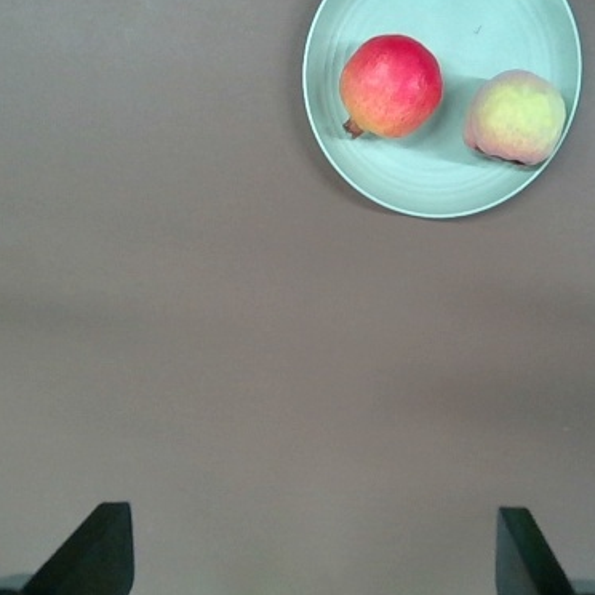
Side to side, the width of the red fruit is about 78 mm.
